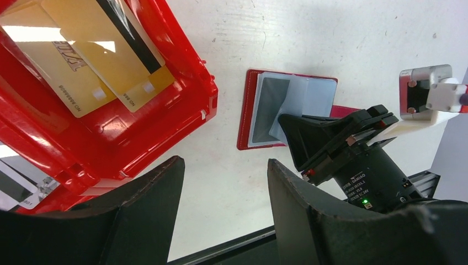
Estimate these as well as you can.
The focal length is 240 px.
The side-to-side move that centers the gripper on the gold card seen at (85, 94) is 4.9 in left.
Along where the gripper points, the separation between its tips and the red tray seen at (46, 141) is 0.3 in.
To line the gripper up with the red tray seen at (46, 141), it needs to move 4.4 in left.
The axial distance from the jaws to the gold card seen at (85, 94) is 2.9 in.
